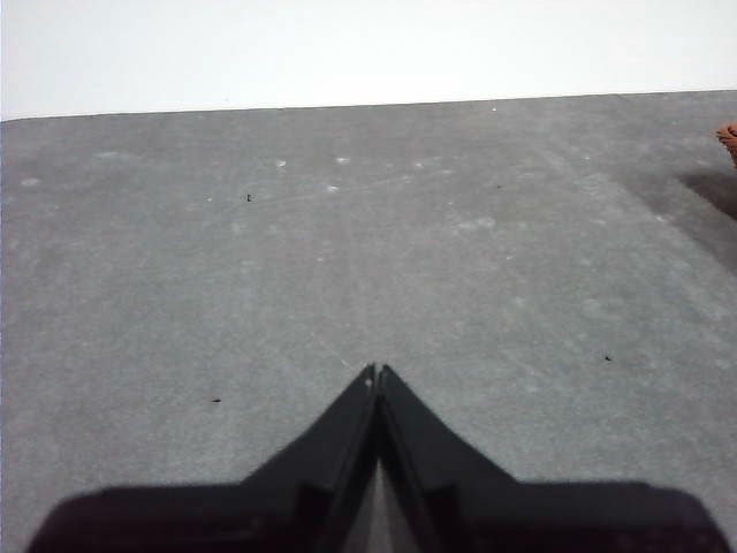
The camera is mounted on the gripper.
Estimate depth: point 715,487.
23.1 cm
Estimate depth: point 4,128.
62.2 cm
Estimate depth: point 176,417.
26.1 cm
